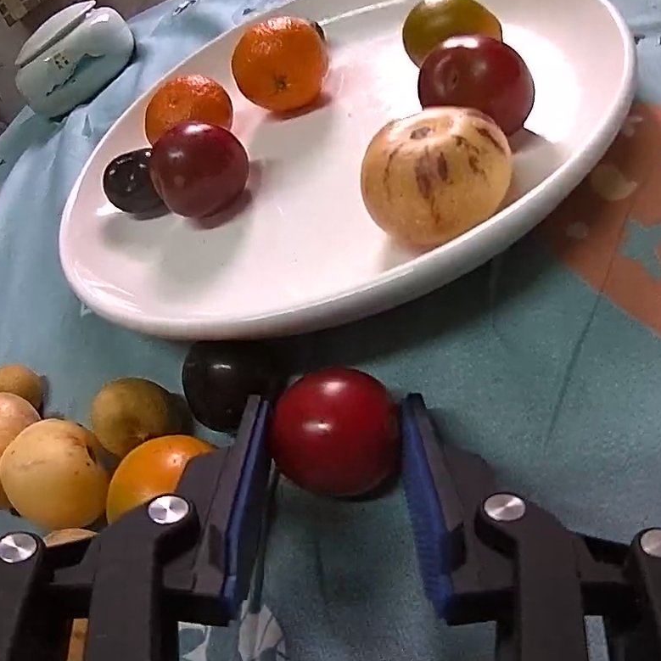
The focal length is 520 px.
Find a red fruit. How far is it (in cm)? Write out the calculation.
Pixel: (333, 427)
Endpoints: (334, 368), (334, 495)
Apparent size = 495 - 368 = 127 px
Physical size ≈ 3.0 cm
Depth = focal length * physical size / apparent size = 520 * 3.0 / 127 = 12.3 cm
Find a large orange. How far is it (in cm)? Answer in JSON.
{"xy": [282, 63], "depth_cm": 22.4}
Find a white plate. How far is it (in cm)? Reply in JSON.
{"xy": [300, 258], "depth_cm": 17.9}
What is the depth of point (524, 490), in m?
0.108
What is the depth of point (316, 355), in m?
0.156
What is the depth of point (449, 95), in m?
0.161
